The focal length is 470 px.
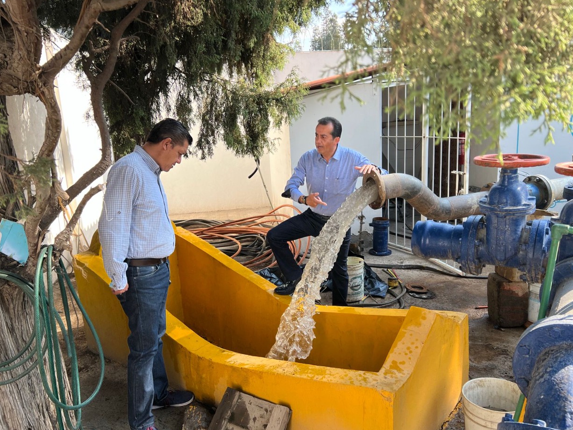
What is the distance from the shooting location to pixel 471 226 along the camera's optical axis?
292cm

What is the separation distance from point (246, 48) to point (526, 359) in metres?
3.62

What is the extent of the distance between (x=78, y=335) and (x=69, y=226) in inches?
110

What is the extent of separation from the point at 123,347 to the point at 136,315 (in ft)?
4.05

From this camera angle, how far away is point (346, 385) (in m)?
2.36

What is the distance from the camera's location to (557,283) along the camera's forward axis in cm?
217

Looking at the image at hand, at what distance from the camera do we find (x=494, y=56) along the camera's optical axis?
3.12ft

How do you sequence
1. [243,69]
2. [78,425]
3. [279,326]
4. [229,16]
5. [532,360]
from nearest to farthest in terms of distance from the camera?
[532,360] → [78,425] → [279,326] → [229,16] → [243,69]

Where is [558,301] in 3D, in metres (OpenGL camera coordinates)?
(1.13, -0.36, -1.91)

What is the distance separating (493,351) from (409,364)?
192cm

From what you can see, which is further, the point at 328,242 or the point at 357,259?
the point at 357,259

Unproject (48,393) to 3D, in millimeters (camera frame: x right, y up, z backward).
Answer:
(-1142, -856, -2238)

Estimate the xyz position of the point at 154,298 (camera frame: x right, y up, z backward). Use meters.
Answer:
(-0.79, -0.50, -2.78)

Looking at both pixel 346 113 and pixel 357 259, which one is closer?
pixel 357 259

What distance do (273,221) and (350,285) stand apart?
2.66m

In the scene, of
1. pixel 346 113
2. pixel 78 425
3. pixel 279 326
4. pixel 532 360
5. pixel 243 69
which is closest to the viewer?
pixel 532 360

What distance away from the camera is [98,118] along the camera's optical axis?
2.72 m

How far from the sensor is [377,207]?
2932 mm

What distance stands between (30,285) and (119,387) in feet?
5.51

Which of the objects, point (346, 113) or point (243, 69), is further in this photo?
point (346, 113)

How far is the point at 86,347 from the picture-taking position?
430cm

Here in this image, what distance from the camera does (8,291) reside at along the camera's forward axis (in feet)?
7.56

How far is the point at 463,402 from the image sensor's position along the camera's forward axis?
2728 mm
